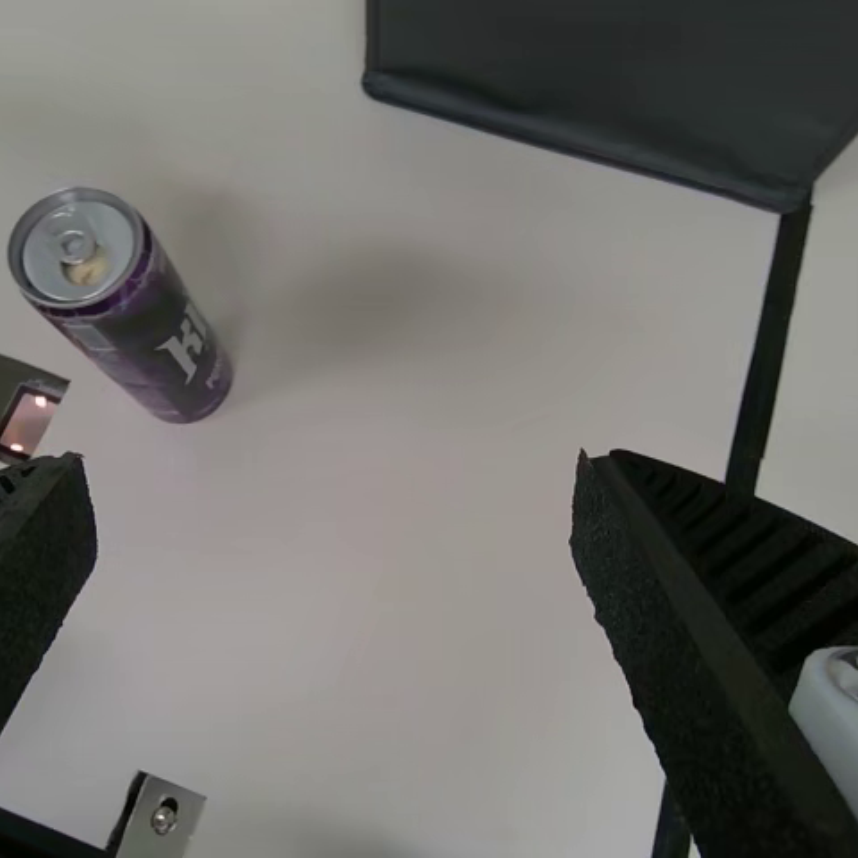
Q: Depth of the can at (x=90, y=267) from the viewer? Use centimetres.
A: 27.5 cm
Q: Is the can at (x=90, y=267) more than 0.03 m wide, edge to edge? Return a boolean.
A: True
